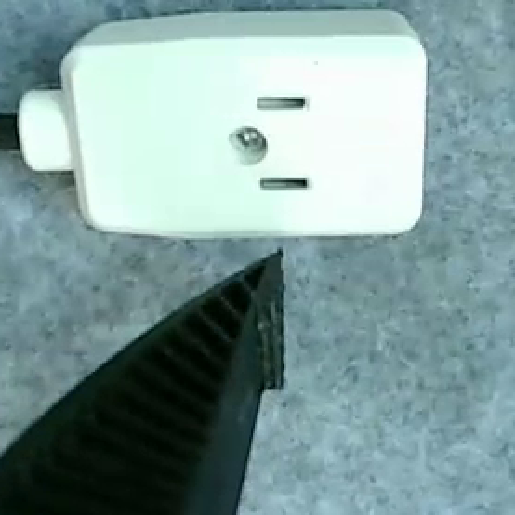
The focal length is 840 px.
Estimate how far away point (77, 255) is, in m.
0.14
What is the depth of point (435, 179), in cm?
14.1
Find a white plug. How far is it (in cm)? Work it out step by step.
Position in the image: (214, 125)
Edges: (19, 127), (424, 122)
Size in pixels = sqrt((424 - 19)**2 + (127 - 122)**2) = 405 px
Physical size ~ 5.7 cm
Depth = focal length * physical size / size in pixels = 840 * 5.7 / 405 = 11.8 cm
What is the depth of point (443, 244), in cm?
14.5
